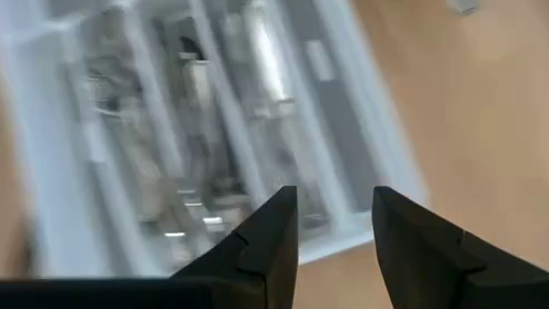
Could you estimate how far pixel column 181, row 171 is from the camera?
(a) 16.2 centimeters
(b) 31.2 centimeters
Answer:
(b) 31.2 centimeters
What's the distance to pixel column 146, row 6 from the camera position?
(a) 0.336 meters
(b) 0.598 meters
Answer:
(a) 0.336 meters
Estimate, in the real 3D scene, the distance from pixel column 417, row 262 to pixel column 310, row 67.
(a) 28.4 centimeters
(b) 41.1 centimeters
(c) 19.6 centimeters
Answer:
(a) 28.4 centimeters
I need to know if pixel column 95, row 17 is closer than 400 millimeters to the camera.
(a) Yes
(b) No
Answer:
(a) Yes
